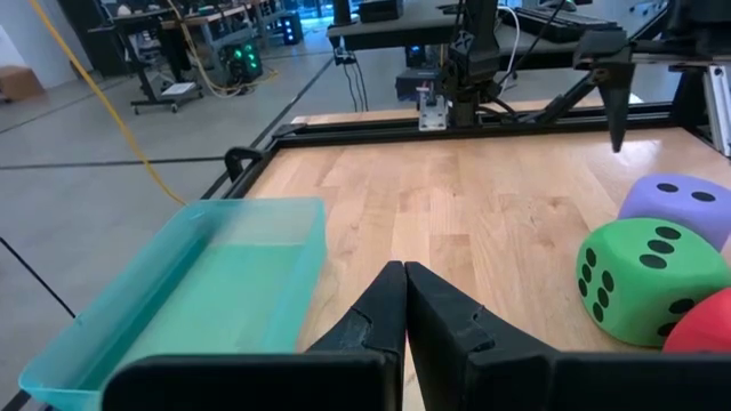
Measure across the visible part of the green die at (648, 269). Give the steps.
Real size ≈ 10.4 cm
Endpoints: (592, 318), (693, 232)
Apparent size = √((693 − 592)² + (318 − 232)²) = 133 px
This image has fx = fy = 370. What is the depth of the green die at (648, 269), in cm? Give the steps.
Depth = focal length × real size ÷ apparent size = 370 × 10.4 ÷ 133 = 28.9 cm
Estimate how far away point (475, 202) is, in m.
0.504
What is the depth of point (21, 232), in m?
2.194
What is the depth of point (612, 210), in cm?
45.1
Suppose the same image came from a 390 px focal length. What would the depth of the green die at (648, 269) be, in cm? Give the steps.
Depth = focal length × real size ÷ apparent size = 390 × 10.4 ÷ 133 = 30.5 cm
